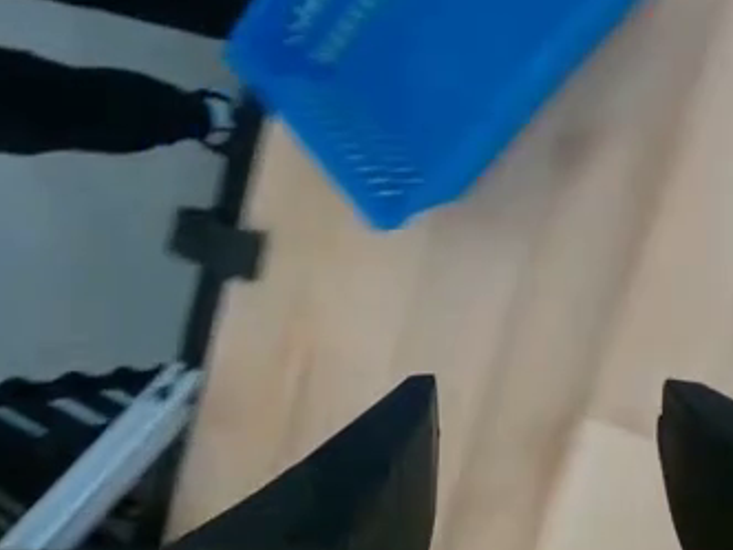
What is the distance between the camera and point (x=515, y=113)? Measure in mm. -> 270 millimetres.
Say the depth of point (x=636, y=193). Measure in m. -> 0.277 metres.
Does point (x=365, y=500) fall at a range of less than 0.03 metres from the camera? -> Nope.
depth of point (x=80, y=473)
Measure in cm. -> 37.1 centimetres.
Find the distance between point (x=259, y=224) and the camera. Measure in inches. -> 14.8 inches.
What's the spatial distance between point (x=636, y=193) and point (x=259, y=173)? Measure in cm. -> 19.0 centimetres.
